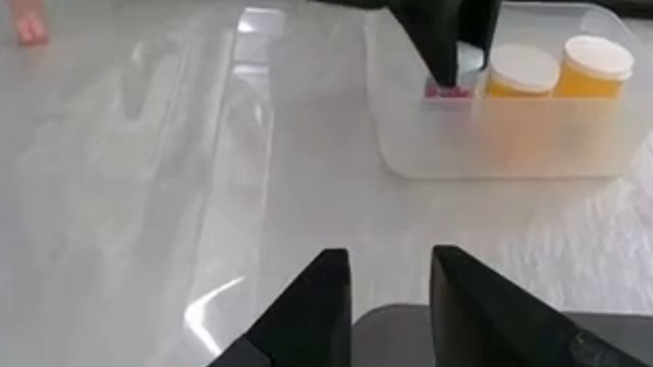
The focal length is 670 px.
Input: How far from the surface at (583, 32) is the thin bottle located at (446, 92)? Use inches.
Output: 6.3 in
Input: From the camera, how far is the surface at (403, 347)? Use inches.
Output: 10.0 in
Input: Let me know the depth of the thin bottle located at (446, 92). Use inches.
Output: 15.8 in
